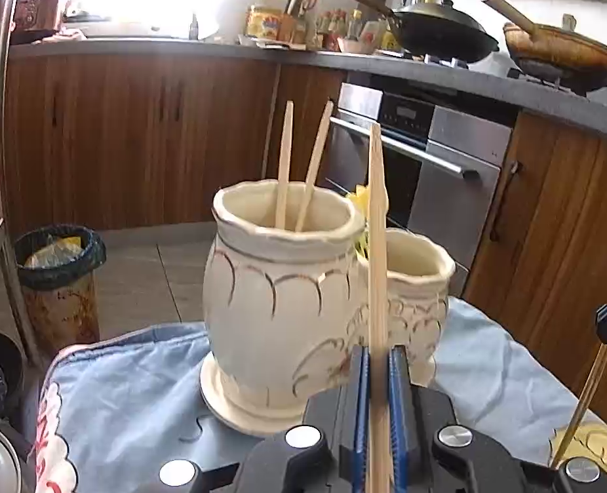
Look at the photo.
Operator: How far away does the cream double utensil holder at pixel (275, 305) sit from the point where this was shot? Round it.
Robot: 20 centimetres
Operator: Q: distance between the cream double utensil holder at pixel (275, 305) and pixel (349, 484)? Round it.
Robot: 14 centimetres
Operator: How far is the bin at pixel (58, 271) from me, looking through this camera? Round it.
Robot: 82 centimetres
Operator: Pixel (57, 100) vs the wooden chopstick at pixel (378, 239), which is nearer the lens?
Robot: the wooden chopstick at pixel (378, 239)
